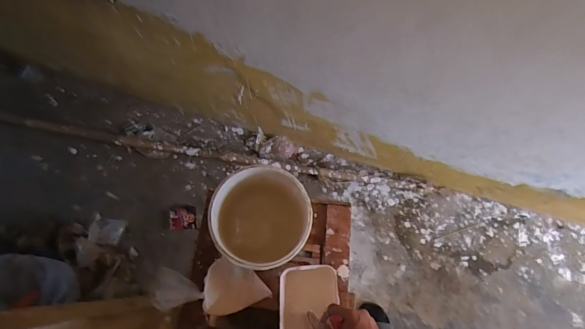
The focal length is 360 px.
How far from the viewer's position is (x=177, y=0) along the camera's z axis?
0.83 m

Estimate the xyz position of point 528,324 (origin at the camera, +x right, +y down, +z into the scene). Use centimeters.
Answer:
(82.3, 55.9, 124.3)

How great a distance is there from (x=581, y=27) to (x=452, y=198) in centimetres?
86.6

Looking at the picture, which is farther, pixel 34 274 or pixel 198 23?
pixel 34 274

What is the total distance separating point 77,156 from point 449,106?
135.8cm

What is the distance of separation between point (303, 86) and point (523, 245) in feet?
3.37

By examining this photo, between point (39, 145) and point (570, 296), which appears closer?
point (570, 296)

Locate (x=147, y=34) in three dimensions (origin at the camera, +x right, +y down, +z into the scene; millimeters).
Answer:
(-422, -379, 1039)

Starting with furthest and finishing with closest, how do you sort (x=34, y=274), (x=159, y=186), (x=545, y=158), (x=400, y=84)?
(x=159, y=186) → (x=34, y=274) → (x=545, y=158) → (x=400, y=84)

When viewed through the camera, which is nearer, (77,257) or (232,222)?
(232,222)

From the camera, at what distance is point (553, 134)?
87.5 centimetres

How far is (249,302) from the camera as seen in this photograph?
74.5 cm

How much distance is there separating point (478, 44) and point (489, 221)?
0.86m

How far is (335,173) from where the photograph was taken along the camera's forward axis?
4.517 ft

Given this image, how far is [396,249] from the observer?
132.4cm

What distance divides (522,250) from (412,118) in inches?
28.86

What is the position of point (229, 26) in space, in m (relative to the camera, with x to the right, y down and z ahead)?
(-0.158, -0.343, 0.885)

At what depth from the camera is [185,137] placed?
1.48m

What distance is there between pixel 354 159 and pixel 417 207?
0.30 m

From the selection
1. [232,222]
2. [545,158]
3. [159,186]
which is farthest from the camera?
[159,186]

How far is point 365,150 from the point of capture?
1.29 m

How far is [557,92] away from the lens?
74.7 centimetres

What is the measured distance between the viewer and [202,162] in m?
1.44
